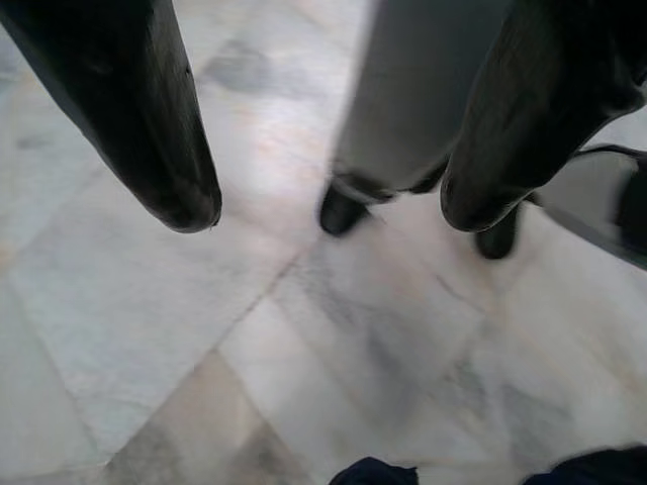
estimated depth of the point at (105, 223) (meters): 0.61
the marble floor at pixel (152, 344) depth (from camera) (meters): 0.60
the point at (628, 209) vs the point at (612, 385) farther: point at (612, 385)
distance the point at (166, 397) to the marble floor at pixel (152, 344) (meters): 0.08
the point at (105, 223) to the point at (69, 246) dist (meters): 0.07
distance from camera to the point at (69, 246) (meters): 0.62
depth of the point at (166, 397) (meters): 0.59
